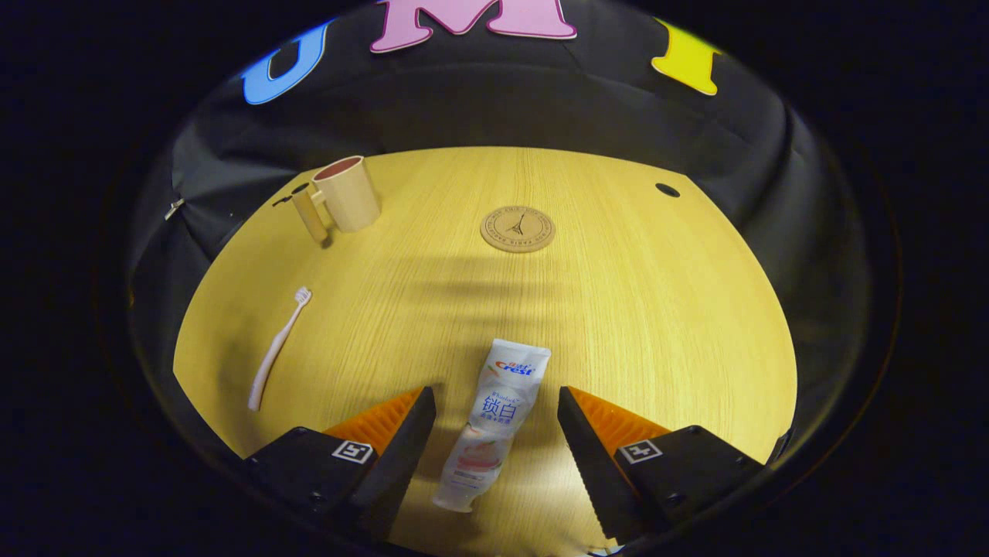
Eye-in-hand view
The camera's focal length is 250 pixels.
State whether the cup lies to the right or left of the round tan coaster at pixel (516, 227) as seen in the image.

left

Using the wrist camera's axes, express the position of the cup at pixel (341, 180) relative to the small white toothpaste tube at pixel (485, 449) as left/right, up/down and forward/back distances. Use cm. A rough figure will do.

19cm left; 28cm up; 11cm forward

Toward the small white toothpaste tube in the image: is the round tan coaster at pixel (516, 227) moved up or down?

down

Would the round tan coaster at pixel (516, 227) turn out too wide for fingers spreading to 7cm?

yes

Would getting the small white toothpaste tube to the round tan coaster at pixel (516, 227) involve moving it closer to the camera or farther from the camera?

farther

